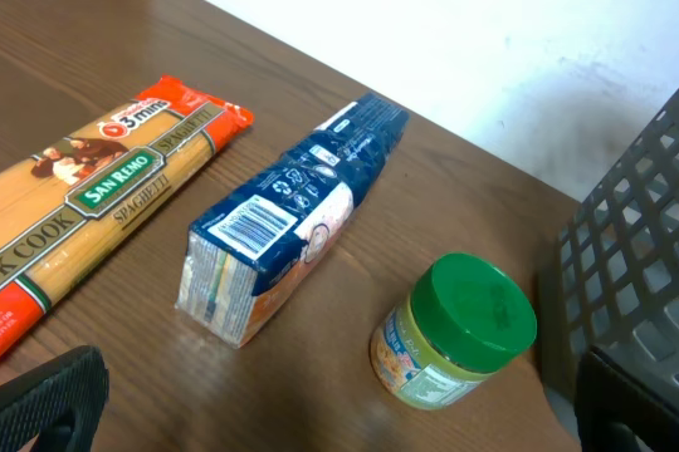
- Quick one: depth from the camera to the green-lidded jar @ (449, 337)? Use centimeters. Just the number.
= 21.5
